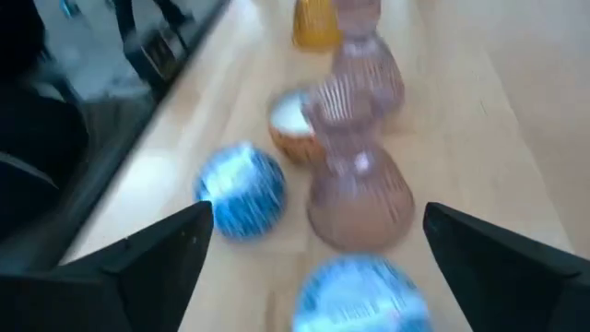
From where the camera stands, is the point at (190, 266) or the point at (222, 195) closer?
the point at (190, 266)
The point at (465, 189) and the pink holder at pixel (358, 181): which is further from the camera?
the point at (465, 189)
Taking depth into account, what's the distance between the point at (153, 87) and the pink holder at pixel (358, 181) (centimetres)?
29 cm
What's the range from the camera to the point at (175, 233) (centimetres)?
8 cm
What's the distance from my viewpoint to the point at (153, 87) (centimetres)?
35 cm
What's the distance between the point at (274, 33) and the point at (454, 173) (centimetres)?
28 cm
